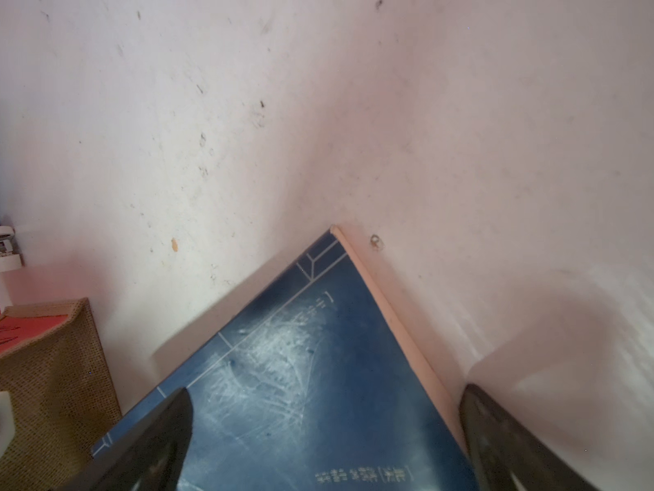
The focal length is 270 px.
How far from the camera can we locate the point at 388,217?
0.329 ft

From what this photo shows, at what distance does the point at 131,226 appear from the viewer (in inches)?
7.31

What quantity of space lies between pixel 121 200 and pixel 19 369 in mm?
153

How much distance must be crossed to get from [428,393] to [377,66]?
0.105 m

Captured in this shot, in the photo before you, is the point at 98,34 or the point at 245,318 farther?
the point at 98,34

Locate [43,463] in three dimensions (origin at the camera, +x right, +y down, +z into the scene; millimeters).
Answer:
(-223, 160, 216)

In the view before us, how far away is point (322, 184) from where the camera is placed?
0.111 m

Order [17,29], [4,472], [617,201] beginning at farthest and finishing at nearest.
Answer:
[17,29], [4,472], [617,201]

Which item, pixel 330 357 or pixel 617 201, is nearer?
pixel 617 201

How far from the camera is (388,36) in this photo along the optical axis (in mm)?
89

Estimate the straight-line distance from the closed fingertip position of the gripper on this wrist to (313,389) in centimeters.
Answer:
1.9

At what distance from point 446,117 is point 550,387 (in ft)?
0.278

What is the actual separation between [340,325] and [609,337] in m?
0.079

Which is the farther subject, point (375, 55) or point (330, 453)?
point (330, 453)

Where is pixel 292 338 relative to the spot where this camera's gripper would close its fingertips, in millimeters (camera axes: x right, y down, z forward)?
(-15, -14, 19)

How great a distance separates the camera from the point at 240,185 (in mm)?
131

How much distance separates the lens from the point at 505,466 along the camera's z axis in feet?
0.248

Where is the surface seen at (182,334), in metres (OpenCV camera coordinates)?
(-0.094, 0.053, 0.178)

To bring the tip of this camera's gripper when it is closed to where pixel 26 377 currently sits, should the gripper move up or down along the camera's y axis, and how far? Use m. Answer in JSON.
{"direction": "down", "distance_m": 0.045}

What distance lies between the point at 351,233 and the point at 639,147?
8.1 centimetres

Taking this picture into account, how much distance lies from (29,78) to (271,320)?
11.72 inches

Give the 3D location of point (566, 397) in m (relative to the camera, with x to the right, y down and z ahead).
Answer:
(0.073, 0.043, 0.083)

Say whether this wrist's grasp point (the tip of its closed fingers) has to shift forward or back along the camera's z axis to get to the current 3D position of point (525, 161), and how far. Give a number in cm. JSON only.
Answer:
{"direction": "back", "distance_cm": 1.7}

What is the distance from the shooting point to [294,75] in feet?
0.353

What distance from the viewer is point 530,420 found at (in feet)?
0.293

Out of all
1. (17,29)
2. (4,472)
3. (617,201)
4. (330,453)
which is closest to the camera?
(617,201)

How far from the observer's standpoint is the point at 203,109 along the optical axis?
0.135 meters
